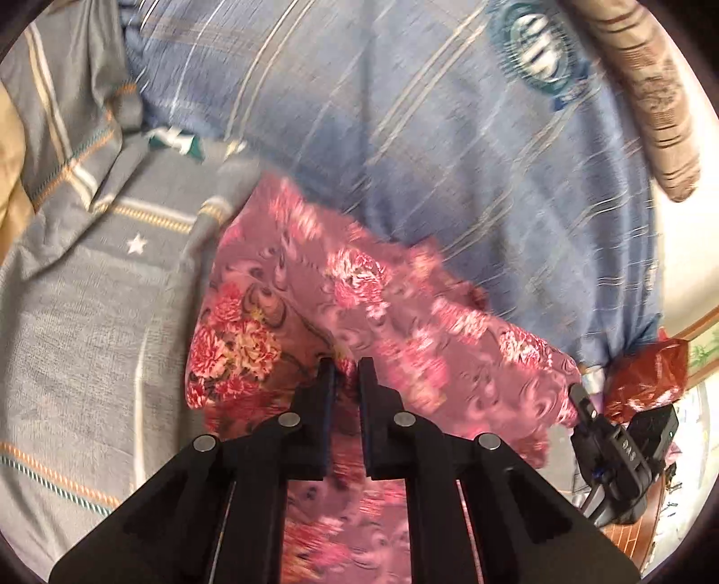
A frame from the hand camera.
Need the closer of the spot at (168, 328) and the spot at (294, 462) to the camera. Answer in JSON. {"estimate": "spot at (294, 462)"}
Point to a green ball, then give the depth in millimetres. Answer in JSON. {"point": null, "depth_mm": null}
